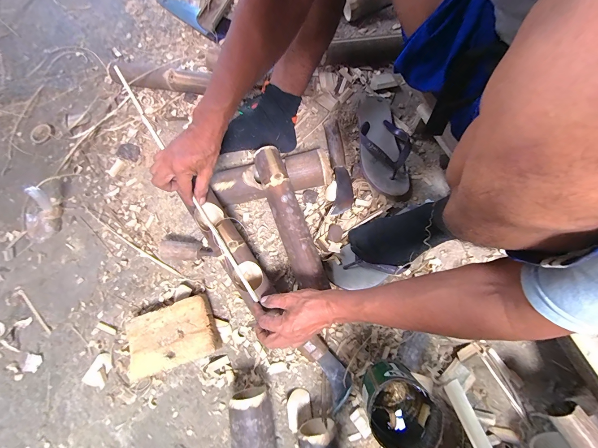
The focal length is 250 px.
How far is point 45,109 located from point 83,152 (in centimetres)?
21.6

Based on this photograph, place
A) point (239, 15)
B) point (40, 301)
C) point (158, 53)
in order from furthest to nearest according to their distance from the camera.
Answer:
point (158, 53)
point (40, 301)
point (239, 15)

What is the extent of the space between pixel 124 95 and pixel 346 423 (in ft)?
3.15

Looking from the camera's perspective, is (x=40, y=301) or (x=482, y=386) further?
(x=40, y=301)

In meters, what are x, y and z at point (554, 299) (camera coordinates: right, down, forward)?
(0.199, 0.058, 0.198)

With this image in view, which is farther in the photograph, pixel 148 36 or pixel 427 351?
pixel 148 36

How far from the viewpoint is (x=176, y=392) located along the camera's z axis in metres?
0.49

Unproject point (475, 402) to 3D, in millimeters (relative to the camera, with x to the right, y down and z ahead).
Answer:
(320, 324, 461)

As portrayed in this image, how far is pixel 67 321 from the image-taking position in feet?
1.76

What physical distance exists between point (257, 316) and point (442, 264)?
1.287 ft

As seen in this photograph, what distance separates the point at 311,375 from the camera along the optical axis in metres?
0.49

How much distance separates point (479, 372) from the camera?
47.7 cm

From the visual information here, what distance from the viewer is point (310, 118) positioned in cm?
65.1

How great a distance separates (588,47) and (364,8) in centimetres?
81.0

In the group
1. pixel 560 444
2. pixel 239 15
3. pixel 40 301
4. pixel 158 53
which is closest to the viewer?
pixel 239 15

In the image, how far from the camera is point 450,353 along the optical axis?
1.603 feet

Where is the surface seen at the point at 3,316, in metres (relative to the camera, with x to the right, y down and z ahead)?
(-0.635, 0.199, 0.548)

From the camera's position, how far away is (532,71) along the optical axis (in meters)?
0.11

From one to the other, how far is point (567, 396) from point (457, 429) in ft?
0.68

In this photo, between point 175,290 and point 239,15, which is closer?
point 239,15

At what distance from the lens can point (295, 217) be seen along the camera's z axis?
500mm

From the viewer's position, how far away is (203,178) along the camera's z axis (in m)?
0.44

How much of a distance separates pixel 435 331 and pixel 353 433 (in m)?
0.30
